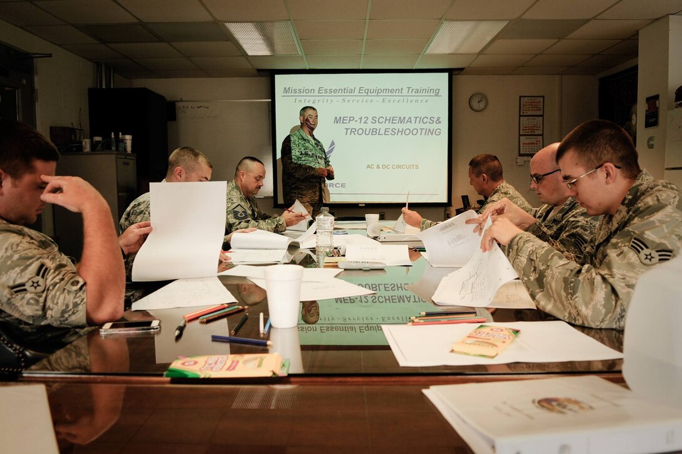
width of the bottle of liquid at (325, 231)? Write numbers in words.

Six centimetres.

Whats the length of the eyeglasses at (586, 175)
Write numbers in words.

Fifteen centimetres.

What's larger, the white paper sheet at (518, 349) or the pen at (449, 322)?

The white paper sheet.

What size is the bottle of liquid at (325, 231) along its longest edge? Write numbers in words.

Nineteen centimetres.

